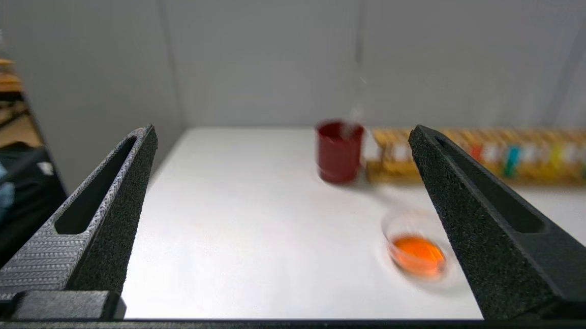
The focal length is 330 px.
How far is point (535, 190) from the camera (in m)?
0.496
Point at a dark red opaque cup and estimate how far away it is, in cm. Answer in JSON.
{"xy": [338, 149], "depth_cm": 52.7}
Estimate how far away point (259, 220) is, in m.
0.490
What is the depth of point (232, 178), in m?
0.590
